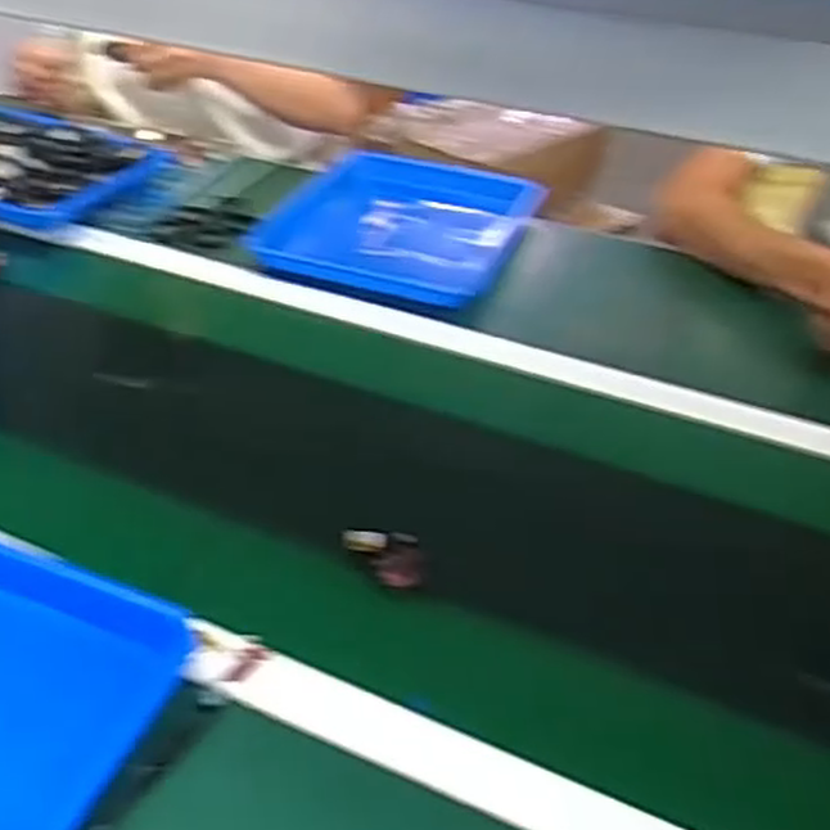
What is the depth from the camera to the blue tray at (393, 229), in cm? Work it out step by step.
Opposite edges: (244, 247), (544, 195)
Actual size across the view ~ 34.1 cm
Size in pixels = sqrt((544 - 244)**2 + (247 - 195)**2) = 304 px
Focal length ~ 1020 px
Distance = focal length * actual size / size in pixels = 1020 * 34.1 / 304 = 114.4 cm
